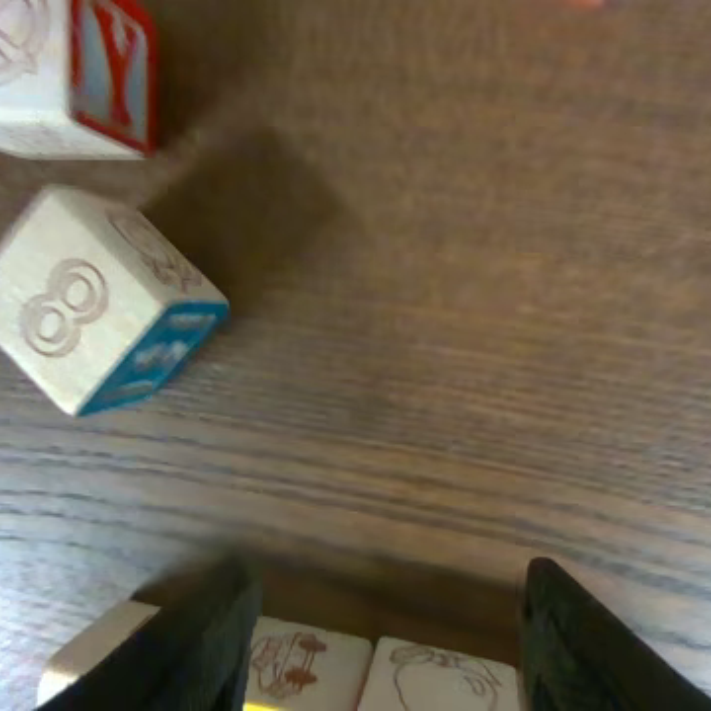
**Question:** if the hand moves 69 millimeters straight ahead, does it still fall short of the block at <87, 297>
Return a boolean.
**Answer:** False

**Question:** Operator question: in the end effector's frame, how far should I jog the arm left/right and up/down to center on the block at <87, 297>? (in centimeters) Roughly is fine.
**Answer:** 5 centimeters left, 3 centimeters up.

